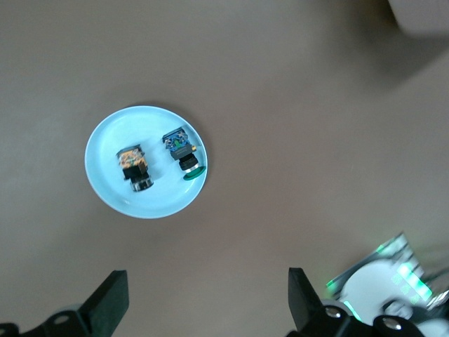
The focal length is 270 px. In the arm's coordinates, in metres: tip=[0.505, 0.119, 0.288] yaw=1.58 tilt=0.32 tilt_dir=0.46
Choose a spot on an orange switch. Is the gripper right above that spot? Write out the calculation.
Orange switch: at (133, 167)
Spot straight below the gripper: (193, 148)
Gap right in the picture ≈ -0.091 m
Gap up in the picture ≈ -0.022 m
Picture right, in the arm's axes = (cos(yaw), sin(yaw)) = (cos(1.58), sin(1.58)) = (-0.009, 1.000)
Picture up, in the arm's axes = (-sin(yaw), cos(yaw)) = (-1.000, -0.009)
Move = gap right * picture right + gap up * picture up = -0.091 * (-0.009, 1.000) + (-0.022) * (-1.000, -0.009) = (0.023, -0.091) m
Goal = tip + move = (0.505, 0.119) + (0.023, -0.091) = (0.528, 0.028) m
Length of the move = sqrt(0.023^2 + (-0.091)^2) = 0.094 m
Lined up (within 0.02 m)? 0.094 >= 0.02, so no
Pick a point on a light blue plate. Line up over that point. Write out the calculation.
Light blue plate: at (151, 200)
Spot straight below the gripper: (193, 148)
Gap right in the picture ≈ -0.077 m
Gap up in the picture ≈ -0.093 m
Picture right, in the arm's axes = (cos(yaw), sin(yaw)) = (cos(1.58), sin(1.58)) = (-0.009, 1.000)
Picture up, in the arm's axes = (-sin(yaw), cos(yaw)) = (-1.000, -0.009)
Move = gap right * picture right + gap up * picture up = -0.077 * (-0.009, 1.000) + (-0.093) * (-1.000, -0.009) = (0.094, -0.076) m
Goal = tip + move = (0.505, 0.119) + (0.094, -0.076) = (0.599, 0.043) m
Length of the move = sqrt(0.094^2 + (-0.076)^2) = 0.121 m
Lined up already (within 0.02 m)? 0.121 >= 0.02, so no
